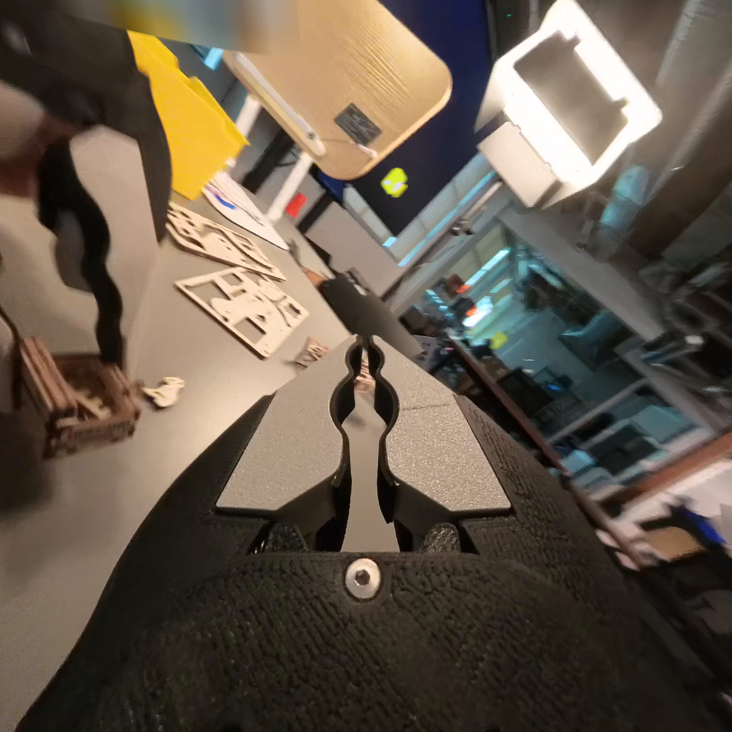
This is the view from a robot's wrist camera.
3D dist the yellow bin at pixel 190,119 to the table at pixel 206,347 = 27.6cm
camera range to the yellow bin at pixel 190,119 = 32.4cm
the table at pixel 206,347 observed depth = 22.2cm
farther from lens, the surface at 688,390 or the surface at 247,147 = the surface at 688,390
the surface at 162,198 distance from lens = 13.7cm
